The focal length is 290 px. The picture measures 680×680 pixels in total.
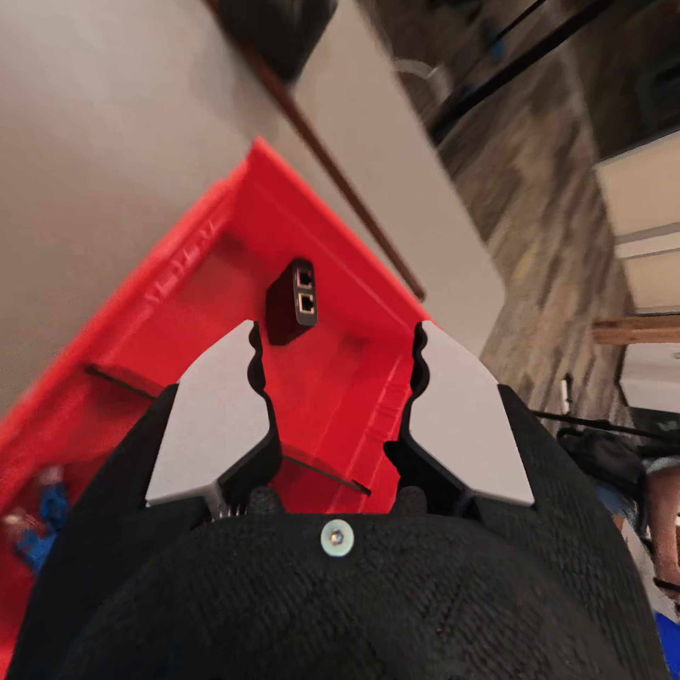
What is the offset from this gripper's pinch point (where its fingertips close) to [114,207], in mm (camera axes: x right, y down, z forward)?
(-160, -87, 58)

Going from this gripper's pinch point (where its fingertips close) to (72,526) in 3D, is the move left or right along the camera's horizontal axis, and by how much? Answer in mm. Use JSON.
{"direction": "left", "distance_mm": 51}

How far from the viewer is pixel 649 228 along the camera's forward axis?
305.4 cm

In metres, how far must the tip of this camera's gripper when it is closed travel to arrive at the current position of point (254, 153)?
0.108

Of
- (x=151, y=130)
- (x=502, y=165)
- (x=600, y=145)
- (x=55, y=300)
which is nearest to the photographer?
(x=55, y=300)

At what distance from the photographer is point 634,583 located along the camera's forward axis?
1.89 inches

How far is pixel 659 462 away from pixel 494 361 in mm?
806

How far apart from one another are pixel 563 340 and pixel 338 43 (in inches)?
112.21

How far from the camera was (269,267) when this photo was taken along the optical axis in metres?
0.263

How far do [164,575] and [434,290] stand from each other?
0.403m

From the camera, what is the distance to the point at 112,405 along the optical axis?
0.655ft

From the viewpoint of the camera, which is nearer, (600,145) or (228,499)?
(228,499)

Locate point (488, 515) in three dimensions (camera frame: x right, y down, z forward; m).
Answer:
(0.030, 0.035, 0.057)

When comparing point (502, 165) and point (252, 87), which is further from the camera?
point (502, 165)

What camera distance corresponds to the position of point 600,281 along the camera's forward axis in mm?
2960

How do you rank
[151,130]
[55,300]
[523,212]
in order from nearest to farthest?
[55,300] → [151,130] → [523,212]

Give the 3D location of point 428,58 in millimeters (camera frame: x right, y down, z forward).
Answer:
(457, -1449, 1469)

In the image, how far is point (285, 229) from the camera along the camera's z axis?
8.19 inches

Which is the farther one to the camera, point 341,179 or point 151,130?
point 341,179

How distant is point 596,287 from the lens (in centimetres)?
289.7

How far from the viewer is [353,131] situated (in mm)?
320

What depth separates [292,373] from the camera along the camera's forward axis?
275 mm

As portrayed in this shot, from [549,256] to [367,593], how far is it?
2.875 m

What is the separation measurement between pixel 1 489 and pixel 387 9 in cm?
200.8

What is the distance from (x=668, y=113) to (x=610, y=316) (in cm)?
182.3

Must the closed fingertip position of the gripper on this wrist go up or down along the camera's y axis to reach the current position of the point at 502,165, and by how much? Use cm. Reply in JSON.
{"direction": "up", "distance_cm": 114.4}

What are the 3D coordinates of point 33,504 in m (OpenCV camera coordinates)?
(-0.185, 0.099, 0.172)
